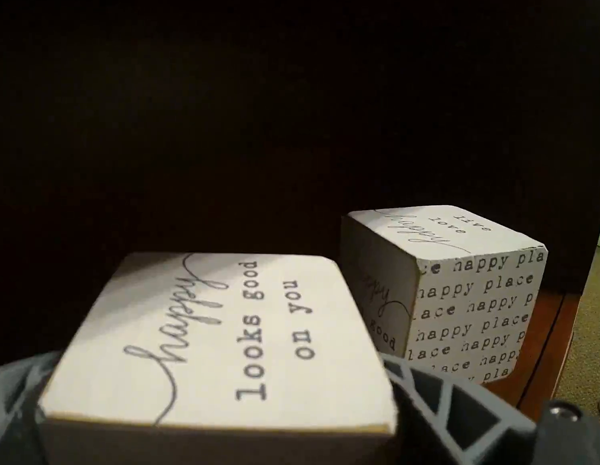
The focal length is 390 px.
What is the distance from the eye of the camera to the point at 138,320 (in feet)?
0.326

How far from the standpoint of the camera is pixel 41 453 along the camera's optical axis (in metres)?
0.072

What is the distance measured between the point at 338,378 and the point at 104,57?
0.272 metres

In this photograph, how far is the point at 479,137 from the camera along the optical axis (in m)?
0.494

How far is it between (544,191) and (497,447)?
0.476m

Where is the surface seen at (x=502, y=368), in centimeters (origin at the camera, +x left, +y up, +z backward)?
(-11.0, -7.2, -21.1)

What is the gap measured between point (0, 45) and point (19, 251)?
138 mm

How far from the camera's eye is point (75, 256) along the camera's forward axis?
0.892 ft

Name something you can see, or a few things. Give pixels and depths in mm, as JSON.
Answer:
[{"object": "held cube", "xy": [213, 347], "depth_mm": 94}]

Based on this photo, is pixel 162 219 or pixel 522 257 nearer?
pixel 522 257

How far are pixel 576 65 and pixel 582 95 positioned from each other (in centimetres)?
3.3

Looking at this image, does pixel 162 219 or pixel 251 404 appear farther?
pixel 162 219

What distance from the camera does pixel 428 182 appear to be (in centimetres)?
54.4

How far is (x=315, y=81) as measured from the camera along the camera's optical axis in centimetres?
43.0

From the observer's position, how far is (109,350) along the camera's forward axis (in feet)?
0.285

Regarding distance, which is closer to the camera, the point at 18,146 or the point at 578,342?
the point at 18,146

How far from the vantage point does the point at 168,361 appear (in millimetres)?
87

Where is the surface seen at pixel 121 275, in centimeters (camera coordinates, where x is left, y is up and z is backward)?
(5.8, -1.4, -12.0)
